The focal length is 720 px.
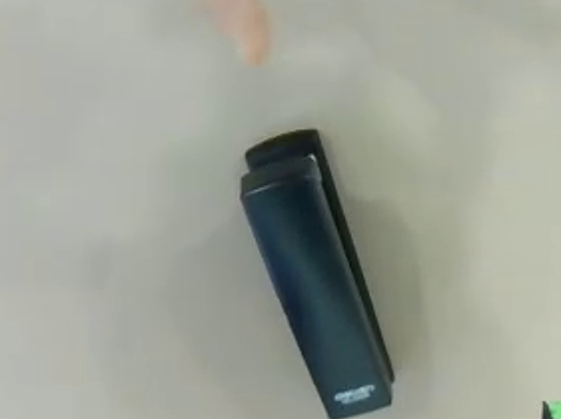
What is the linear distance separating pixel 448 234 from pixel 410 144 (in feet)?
0.140

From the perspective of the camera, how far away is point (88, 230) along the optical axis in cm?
32.3

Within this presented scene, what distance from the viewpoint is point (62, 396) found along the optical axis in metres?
0.340

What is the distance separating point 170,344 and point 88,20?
0.152 m

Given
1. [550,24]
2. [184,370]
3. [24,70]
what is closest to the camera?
[550,24]

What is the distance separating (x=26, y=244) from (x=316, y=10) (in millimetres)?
170

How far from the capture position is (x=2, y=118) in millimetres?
316

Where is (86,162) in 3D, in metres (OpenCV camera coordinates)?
(-0.087, -0.021, 0.317)

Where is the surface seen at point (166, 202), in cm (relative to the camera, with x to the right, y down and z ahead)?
(-5.0, -0.3, 31.7)

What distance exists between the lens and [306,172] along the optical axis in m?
0.252

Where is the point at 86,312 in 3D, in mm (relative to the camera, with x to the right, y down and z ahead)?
(-91, 48, 330)

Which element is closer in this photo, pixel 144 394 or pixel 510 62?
pixel 510 62

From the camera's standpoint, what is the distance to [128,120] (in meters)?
0.312

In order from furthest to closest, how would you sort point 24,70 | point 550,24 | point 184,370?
1. point 184,370
2. point 24,70
3. point 550,24

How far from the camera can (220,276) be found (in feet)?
1.055

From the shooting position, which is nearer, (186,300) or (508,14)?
(508,14)

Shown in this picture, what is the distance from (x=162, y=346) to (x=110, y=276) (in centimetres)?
4.1

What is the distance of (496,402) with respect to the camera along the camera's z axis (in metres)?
0.322

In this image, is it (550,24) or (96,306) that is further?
(96,306)

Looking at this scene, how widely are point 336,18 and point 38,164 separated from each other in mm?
148

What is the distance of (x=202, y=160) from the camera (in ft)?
1.026

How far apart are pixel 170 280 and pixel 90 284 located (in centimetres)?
3.9

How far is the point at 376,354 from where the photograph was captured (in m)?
0.282
